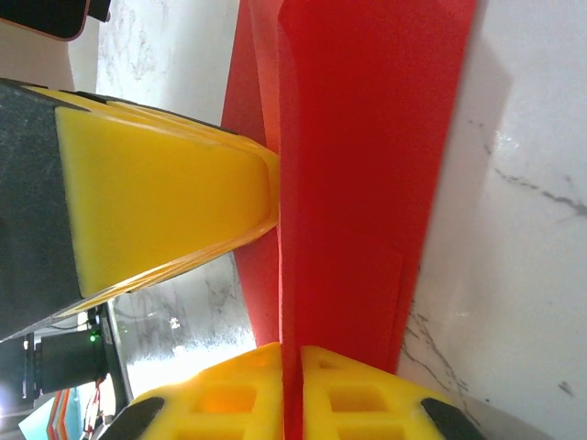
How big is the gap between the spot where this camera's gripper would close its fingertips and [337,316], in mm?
16

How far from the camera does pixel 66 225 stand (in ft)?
0.211

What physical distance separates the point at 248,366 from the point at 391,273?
1.47 inches

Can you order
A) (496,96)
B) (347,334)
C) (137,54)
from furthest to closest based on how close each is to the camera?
(137,54)
(347,334)
(496,96)

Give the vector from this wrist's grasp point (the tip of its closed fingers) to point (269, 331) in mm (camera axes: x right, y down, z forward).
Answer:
(-9, 0, 27)

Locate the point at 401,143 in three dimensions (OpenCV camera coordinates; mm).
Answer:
(24, -17, 79)

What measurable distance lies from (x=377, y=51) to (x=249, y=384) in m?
0.077

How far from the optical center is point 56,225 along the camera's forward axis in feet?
0.212

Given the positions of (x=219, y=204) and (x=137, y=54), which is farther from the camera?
(x=137, y=54)

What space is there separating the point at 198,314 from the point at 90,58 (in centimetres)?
52.7

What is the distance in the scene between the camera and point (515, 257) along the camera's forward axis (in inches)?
2.38

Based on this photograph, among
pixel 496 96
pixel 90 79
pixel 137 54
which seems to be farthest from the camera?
pixel 90 79

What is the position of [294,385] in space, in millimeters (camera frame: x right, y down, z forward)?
(0, 36, 79)

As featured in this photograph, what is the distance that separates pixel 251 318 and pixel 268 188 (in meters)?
0.070

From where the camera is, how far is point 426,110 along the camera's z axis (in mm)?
74

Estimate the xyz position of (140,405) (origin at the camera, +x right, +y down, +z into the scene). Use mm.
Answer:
(-26, 31, 61)

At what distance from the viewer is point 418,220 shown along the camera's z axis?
7.6 cm

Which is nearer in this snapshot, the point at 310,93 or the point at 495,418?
the point at 495,418

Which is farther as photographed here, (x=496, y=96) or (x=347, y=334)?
(x=347, y=334)

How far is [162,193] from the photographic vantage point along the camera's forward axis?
67 millimetres

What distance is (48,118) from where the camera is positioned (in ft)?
0.205

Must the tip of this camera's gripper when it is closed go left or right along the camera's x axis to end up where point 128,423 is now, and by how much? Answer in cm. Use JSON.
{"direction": "left", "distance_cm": 2.6}

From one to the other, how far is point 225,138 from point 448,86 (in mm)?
52

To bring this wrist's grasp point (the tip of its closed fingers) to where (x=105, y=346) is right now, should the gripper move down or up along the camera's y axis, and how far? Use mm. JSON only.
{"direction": "down", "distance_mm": 105}

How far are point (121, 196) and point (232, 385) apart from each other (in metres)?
0.041

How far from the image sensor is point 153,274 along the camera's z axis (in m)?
0.073

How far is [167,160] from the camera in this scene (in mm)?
67
